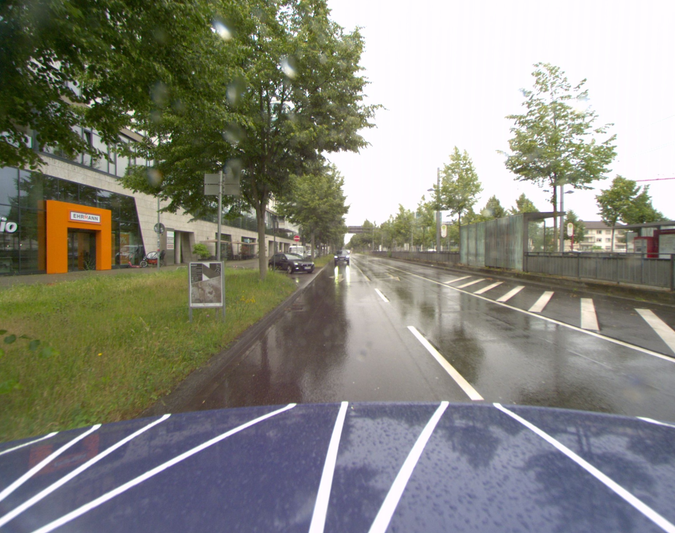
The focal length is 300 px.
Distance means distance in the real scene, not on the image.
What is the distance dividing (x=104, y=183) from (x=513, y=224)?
82.8 feet

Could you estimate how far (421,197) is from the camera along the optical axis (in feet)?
100

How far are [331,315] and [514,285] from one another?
899 centimetres

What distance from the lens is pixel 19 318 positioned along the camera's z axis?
629cm

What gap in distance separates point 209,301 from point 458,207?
59.7 feet

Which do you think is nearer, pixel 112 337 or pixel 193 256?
pixel 112 337

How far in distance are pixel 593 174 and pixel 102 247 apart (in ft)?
86.7

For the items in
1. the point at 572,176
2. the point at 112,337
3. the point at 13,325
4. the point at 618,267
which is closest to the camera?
the point at 112,337

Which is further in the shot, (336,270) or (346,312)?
(336,270)

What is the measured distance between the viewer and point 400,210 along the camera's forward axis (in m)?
40.9

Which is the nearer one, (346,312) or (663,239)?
(346,312)

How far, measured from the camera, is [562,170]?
10.0 meters

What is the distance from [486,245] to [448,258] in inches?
243

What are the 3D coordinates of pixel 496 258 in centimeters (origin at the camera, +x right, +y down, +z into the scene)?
(844, -46, 1540)

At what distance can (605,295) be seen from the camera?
8.66 m

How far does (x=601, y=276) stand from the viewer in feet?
29.6

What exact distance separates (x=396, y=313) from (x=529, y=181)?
8.02m

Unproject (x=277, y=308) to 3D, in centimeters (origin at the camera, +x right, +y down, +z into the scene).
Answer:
(-162, 115, 824)

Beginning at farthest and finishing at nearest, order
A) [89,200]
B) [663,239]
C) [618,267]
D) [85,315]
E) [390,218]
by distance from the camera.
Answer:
[390,218] → [89,200] → [663,239] → [618,267] → [85,315]

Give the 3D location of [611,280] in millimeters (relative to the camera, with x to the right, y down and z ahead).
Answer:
(8230, 422, 8681)

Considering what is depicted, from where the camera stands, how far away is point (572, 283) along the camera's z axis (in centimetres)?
1017

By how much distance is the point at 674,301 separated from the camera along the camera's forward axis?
688cm

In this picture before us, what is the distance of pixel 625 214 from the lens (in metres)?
19.7
